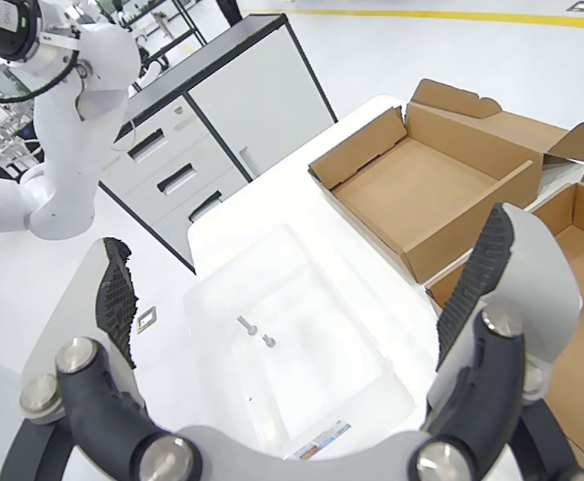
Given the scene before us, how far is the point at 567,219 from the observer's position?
0.424 meters

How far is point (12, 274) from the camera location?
337.5cm

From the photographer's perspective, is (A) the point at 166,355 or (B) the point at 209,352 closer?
(B) the point at 209,352

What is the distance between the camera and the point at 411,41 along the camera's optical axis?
263.0cm

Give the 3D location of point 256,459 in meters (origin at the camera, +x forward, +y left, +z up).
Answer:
(0.063, 0.006, -0.037)

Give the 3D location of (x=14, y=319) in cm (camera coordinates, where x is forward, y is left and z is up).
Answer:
(271.4, 201.8, -56.8)

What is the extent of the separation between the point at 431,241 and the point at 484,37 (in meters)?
2.430

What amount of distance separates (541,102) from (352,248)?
1.604 m

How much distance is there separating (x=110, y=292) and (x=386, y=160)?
2.184ft

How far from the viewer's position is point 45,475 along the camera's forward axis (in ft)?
0.231

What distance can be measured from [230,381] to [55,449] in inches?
19.75

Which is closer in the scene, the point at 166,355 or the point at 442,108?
the point at 442,108

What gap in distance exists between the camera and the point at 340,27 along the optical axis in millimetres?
3585

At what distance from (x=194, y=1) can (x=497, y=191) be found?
5924 millimetres

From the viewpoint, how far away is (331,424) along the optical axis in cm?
43.6

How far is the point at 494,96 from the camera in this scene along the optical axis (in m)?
1.780

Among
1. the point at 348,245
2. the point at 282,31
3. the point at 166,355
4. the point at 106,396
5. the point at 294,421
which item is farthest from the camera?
the point at 166,355

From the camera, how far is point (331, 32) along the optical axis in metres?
3.590

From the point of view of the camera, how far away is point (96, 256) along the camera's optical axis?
10.2 centimetres

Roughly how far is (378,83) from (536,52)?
983 millimetres

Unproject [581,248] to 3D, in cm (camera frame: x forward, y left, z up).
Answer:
(40.7, -34.0, -1.1)

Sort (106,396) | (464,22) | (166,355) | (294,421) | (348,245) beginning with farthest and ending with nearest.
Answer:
(464,22) → (166,355) → (348,245) → (294,421) → (106,396)
